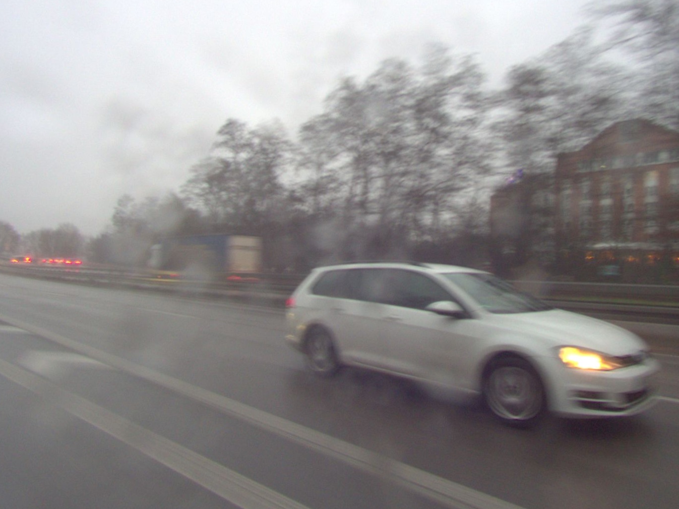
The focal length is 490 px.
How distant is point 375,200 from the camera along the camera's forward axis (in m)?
39.8

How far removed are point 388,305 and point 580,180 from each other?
2633cm

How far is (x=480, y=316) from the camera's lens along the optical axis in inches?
229

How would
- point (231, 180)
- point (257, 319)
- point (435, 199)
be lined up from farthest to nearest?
point (231, 180), point (435, 199), point (257, 319)

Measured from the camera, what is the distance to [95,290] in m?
29.9

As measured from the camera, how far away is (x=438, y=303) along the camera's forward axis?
603 centimetres

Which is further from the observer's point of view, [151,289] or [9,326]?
[151,289]

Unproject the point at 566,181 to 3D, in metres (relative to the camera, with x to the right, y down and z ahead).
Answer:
(13.40, -4.18, 28.55)

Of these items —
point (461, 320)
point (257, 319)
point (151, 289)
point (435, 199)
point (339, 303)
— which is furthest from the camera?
point (435, 199)

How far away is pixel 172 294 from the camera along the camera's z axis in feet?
81.2

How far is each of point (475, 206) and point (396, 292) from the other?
3893cm

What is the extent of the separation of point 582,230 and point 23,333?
3108 centimetres

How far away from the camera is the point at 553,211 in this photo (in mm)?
29940

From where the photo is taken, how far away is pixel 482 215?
3865 cm

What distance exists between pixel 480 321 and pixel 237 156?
58.9m

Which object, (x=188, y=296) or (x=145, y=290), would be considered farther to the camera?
(x=145, y=290)

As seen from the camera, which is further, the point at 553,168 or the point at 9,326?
the point at 553,168

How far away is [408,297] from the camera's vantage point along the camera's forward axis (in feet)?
18.9

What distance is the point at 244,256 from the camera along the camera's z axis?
3903 centimetres

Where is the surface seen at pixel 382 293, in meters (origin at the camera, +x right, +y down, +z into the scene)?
(0.50, 0.43, 5.68)

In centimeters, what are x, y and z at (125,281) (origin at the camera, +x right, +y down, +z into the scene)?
(-1231, 151, 2918)

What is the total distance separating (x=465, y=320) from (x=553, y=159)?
33.6 m

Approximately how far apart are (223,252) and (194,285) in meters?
17.6
